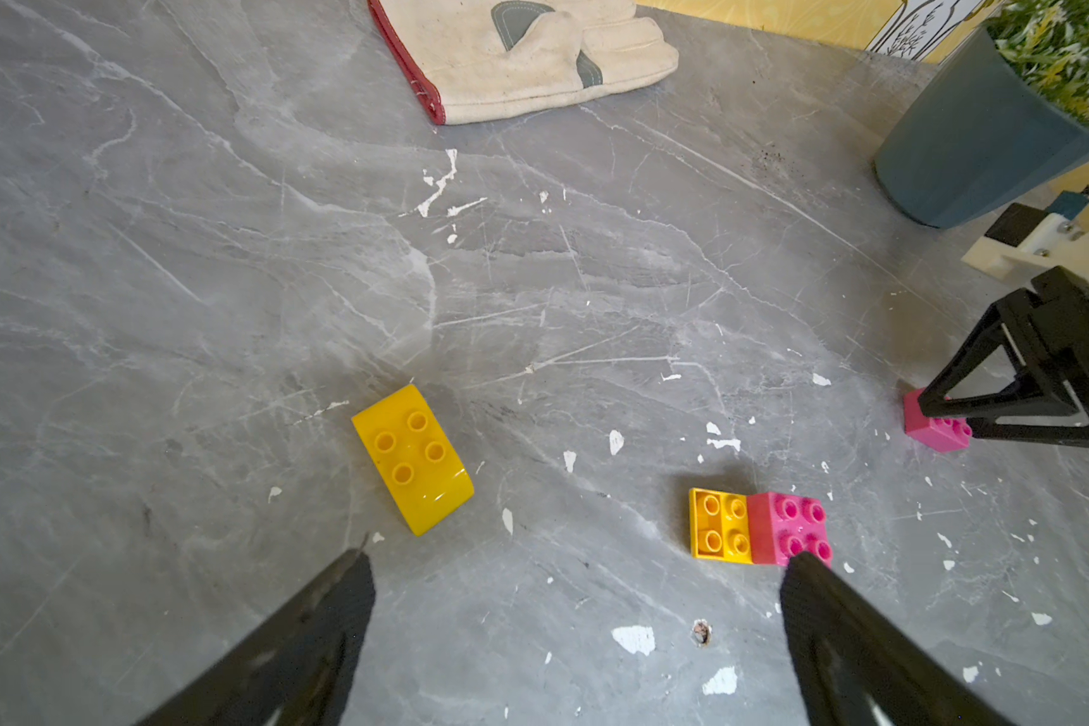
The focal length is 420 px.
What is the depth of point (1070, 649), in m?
0.27
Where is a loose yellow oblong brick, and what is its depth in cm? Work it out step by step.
Position in the image: (413, 459)
Edges: (381, 401), (447, 515)
Size in pixels = sqrt((447 - 381)**2 + (515 - 401)**2) = 132 px
Actual size ~ 6.0 cm
Depth = focal length * actual size / size in pixels = 420 * 6.0 / 132 = 19.1 cm
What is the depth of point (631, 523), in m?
0.23
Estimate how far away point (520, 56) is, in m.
0.34
